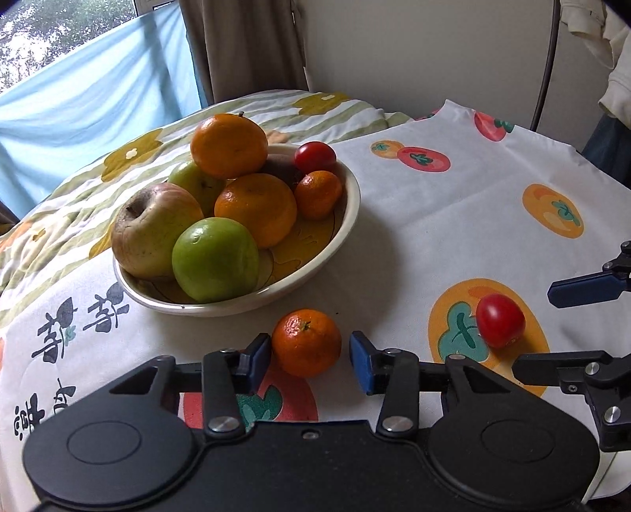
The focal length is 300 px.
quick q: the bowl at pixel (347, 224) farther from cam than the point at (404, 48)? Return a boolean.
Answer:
False
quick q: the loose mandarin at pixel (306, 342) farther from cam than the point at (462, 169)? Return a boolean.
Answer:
False
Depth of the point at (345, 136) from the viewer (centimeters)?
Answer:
72.9 centimeters or so.
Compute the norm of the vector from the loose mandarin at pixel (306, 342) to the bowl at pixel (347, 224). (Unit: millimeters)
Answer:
The distance is about 81 millimeters.
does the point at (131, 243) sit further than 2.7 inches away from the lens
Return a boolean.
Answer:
True
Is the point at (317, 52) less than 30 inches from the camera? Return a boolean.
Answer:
False
